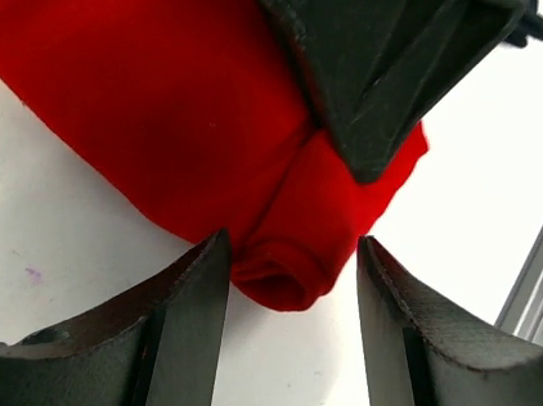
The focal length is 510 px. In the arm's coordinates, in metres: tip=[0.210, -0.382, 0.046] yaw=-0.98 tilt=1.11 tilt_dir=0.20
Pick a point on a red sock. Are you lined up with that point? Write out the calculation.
Red sock: pixel (146, 80)
Going straight down, the gripper lands at: (279, 244)
Error right in the image ~ -0.037 m
Error up in the image ~ 0.049 m
Image right, in the arm's axes = (cos(yaw), sin(yaw)) = (cos(-0.98), sin(-0.98)) = (0.557, -0.830)
Image up, in the arm's axes = (-sin(yaw), cos(yaw)) = (0.830, 0.557)
Move = error right * image right + error up * image up = -0.037 * (0.557, -0.830) + 0.049 * (0.830, 0.557) = (0.020, 0.058) m
Target = tip + move = (0.210, -0.382) + (0.020, 0.058) = (0.230, -0.324) m
Length of the move = sqrt(0.020**2 + 0.058**2) = 0.061 m
Lined up (within 0.02 m)? 0.061 >= 0.02, so no
